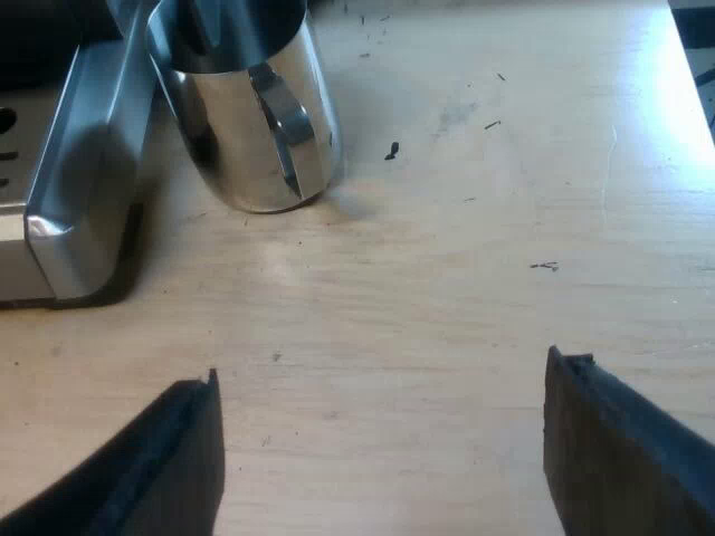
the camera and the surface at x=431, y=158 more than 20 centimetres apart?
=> Yep.
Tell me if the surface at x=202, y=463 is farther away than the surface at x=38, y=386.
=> Nope.
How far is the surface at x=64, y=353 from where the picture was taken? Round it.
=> 32 centimetres.
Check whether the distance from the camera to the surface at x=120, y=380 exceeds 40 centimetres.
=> Nope.
